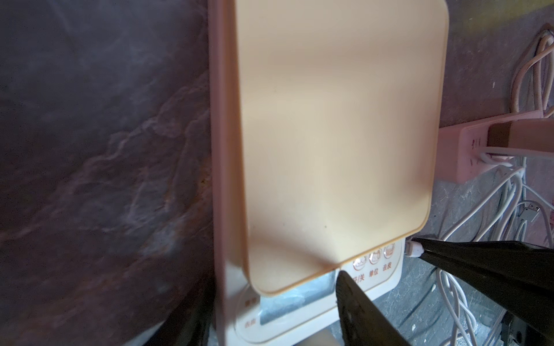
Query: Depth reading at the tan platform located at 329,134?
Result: 8.1 centimeters.
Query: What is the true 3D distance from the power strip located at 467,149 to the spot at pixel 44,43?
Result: Just about 25.5 centimeters.
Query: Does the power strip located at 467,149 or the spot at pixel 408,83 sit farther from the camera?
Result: That's the power strip located at 467,149.
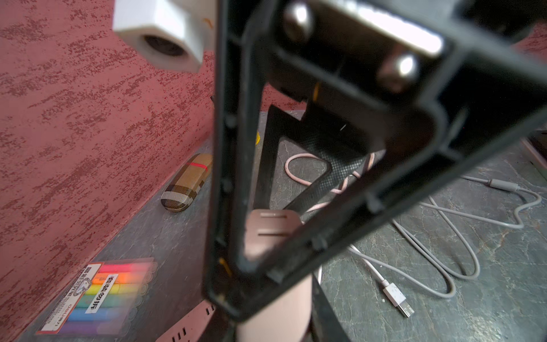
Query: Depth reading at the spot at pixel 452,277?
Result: 22.9 centimeters.
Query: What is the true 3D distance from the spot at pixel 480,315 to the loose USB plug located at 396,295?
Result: Just about 7.8 centimeters.
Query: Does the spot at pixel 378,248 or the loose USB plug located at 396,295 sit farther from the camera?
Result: That's the spot at pixel 378,248.
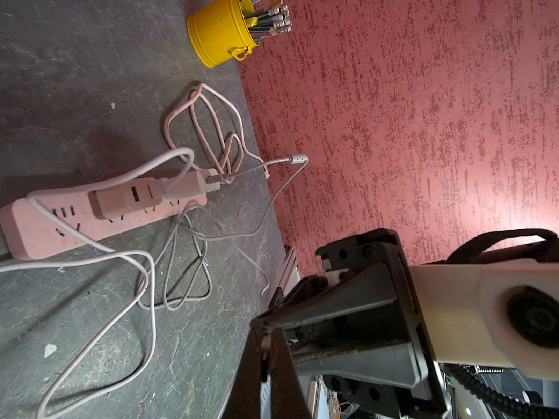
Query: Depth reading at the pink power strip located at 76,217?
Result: 19.0 centimeters.
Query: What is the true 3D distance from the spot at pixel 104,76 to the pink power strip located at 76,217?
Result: Just about 17.4 centimeters.
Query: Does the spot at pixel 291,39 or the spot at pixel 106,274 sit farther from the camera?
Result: That's the spot at pixel 291,39.
